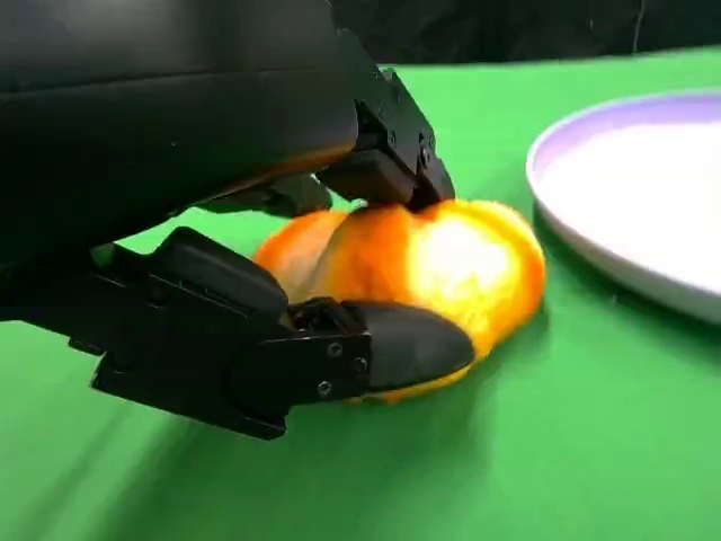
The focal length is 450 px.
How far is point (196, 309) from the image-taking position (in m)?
0.08

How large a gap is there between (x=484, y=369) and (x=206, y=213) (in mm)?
196

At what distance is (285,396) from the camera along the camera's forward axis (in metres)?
0.09

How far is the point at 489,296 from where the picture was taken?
126 millimetres

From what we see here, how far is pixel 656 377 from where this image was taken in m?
0.13

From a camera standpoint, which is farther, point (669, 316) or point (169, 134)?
point (669, 316)

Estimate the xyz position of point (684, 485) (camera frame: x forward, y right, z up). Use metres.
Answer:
(0.106, 0.077, -0.052)

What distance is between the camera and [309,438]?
5.11 inches

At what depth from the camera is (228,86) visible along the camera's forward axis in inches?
2.58

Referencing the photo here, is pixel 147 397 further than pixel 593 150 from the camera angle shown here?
No

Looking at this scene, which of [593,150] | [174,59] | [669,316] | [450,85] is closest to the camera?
[174,59]

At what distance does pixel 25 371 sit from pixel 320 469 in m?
0.13

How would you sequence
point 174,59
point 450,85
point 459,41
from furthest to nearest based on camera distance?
point 459,41, point 450,85, point 174,59

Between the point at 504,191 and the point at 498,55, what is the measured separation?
66.9 centimetres

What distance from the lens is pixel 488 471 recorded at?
115 millimetres

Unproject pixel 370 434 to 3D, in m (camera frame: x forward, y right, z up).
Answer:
(0.128, 0.001, -0.047)

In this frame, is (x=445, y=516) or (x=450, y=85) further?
(x=450, y=85)

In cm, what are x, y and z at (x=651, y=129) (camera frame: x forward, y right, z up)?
(25.8, 16.8, 8.5)

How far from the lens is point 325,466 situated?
122 millimetres

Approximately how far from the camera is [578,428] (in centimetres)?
12.1

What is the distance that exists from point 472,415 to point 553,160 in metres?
0.16

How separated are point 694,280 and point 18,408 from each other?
225 millimetres

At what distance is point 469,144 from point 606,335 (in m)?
0.19
